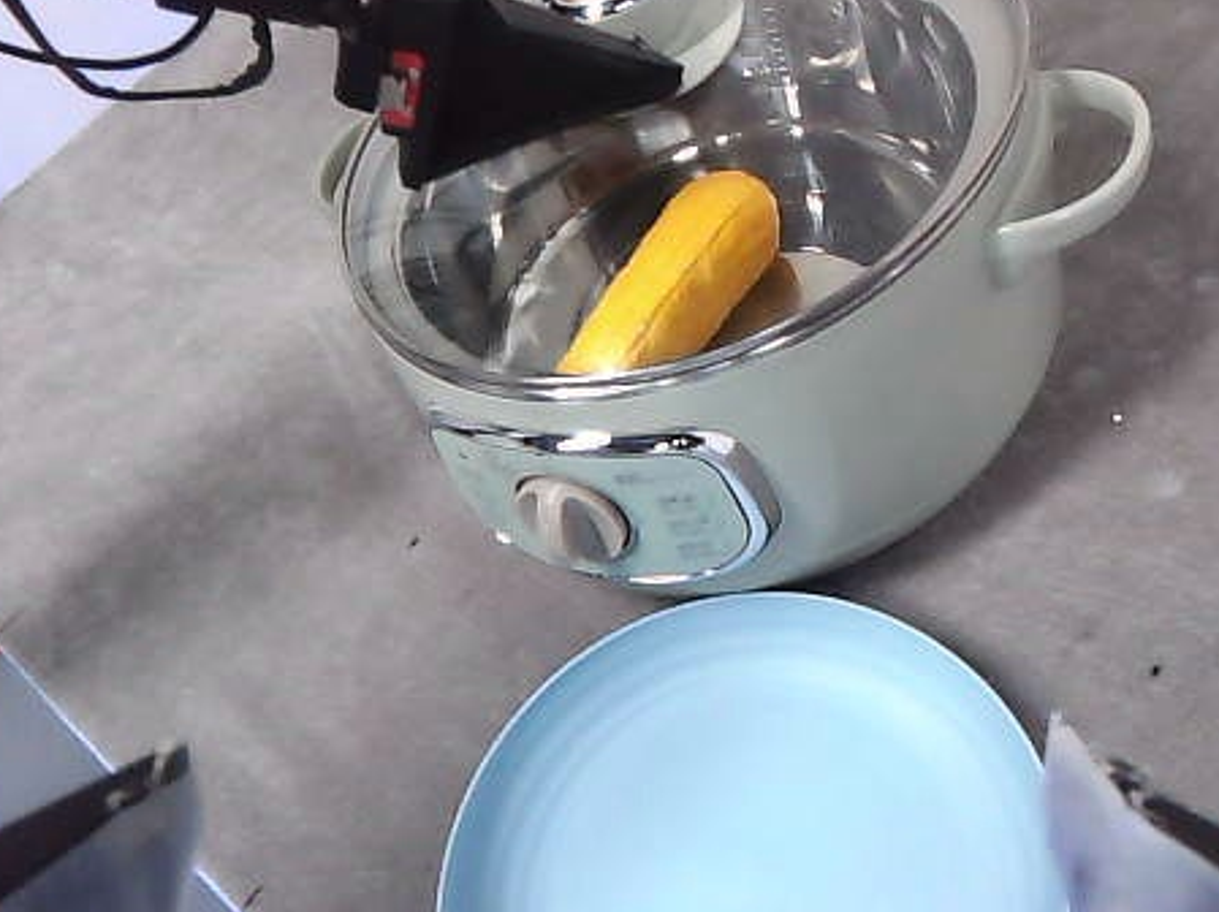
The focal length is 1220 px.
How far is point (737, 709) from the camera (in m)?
0.430
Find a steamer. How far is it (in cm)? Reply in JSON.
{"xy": [829, 465], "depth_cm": 38.3}
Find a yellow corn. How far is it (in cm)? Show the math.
Location: (680, 270)
Endpoints: (634, 254), (720, 328)
Apparent size = sqrt((720 - 634)^2 + (328 - 254)^2) = 113 px
Actual size ≈ 4.2 cm
Depth = focal length * actual size / apparent size = 1220 * 4.2 / 113 = 45.3 cm
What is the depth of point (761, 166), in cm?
51.3
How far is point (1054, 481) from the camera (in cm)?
44.7
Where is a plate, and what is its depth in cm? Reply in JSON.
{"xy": [761, 875], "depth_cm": 39.5}
